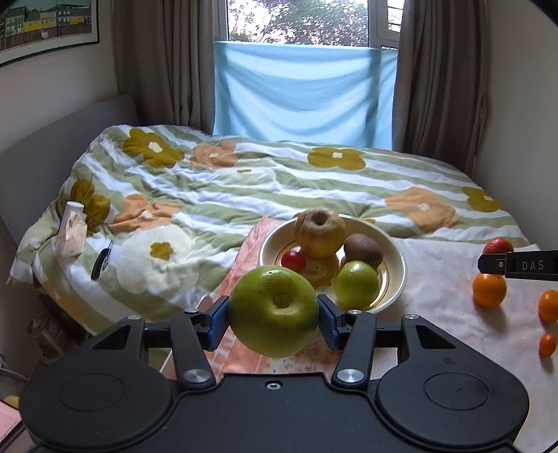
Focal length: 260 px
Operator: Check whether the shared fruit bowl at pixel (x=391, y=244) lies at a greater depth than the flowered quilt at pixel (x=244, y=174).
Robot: no
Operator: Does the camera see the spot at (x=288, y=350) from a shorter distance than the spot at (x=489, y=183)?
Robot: yes
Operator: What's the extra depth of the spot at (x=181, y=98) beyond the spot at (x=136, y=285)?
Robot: roughly 28 inches
